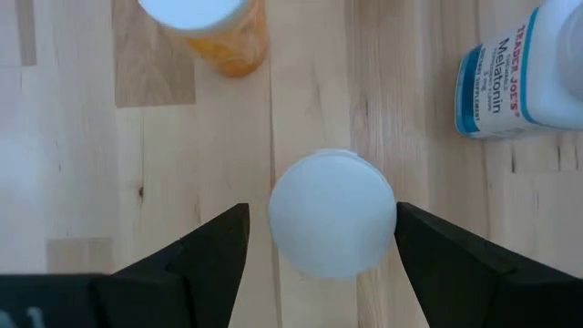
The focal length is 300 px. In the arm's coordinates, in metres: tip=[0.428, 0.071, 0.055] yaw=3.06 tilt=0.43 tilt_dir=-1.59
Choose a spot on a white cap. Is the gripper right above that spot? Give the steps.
White cap: pixel (332, 205)
Where the gripper would land: (325, 216)
Error right in the image ≈ 0.002 m
Error up in the image ≈ 0.004 m
Image right, in the arm's axes = (cos(yaw), sin(yaw)) = (cos(3.06), sin(3.06)) = (-0.997, 0.082)
Image up, in the arm's axes = (-sin(yaw), cos(yaw)) = (-0.082, -0.997)
Move = error right * image right + error up * image up = 0.002 * (-0.997, 0.082) + 0.004 * (-0.082, -0.997) = (-0.002, -0.004) m
New position = tip + move = (0.428, 0.071) + (-0.002, -0.004) = (0.426, 0.067) m
Distance to move = sqrt((-0.002)^2 + (-0.004)^2) = 0.004 m
Lined up (within 0.02 m)? 0.004 < 0.02, so yes
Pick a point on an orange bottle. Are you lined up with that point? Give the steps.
Orange bottle: pixel (221, 25)
Where the gripper would land: (325, 216)
Error right in the image ≈ -0.037 m
Error up in the image ≈ 0.066 m
Image right, in the arm's axes = (cos(yaw), sin(yaw)) = (cos(3.06), sin(3.06)) = (-0.997, 0.082)
Image up, in the arm's axes = (-sin(yaw), cos(yaw)) = (-0.082, -0.997)
Move = error right * image right + error up * image up = -0.037 * (-0.997, 0.082) + 0.066 * (-0.082, -0.997) = (0.031, -0.069) m
New position = tip + move = (0.428, 0.071) + (0.031, -0.069) = (0.459, 0.002) m
Distance to move = sqrt(0.031^2 + (-0.069)^2) = 0.076 m
Lined up (within 0.02 m)? 0.076 >= 0.02, so no
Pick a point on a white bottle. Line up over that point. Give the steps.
White bottle: pixel (519, 90)
Where the gripper would land: (325, 216)
Error right in the image ≈ 0.080 m
Error up in the image ≈ 0.050 m
Image right, in the arm's axes = (cos(yaw), sin(yaw)) = (cos(3.06), sin(3.06)) = (-0.997, 0.082)
Image up, in the arm's axes = (-sin(yaw), cos(yaw)) = (-0.082, -0.997)
Move = error right * image right + error up * image up = 0.080 * (-0.997, 0.082) + 0.050 * (-0.082, -0.997) = (-0.084, -0.043) m
New position = tip + move = (0.428, 0.071) + (-0.084, -0.043) = (0.344, 0.028) m
Distance to move = sqrt((-0.084)^2 + (-0.043)^2) = 0.094 m
Lined up to begin with (within 0.02 m)? 0.094 >= 0.02, so no
